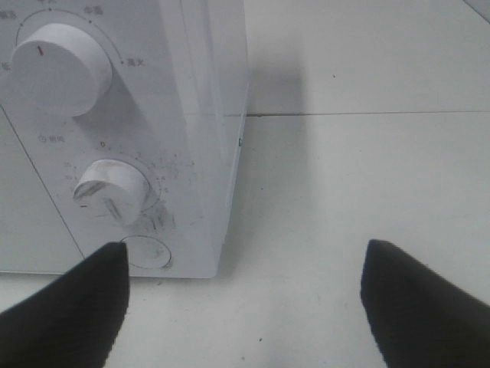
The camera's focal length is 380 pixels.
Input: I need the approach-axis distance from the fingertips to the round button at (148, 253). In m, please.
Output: 0.131 metres.
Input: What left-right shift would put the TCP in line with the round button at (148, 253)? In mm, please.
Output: 65 millimetres to the left.
